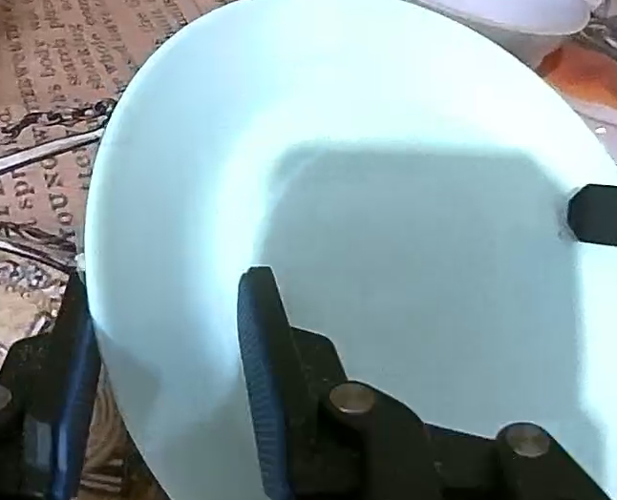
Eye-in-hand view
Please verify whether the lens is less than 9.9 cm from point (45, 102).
no
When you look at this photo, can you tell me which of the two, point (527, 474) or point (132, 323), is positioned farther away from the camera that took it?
point (132, 323)
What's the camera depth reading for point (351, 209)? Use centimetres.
17.4 cm
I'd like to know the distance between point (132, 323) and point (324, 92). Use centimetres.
10.0 cm
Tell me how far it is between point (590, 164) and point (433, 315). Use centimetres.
8.4 cm
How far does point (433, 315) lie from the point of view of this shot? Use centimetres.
17.0 cm
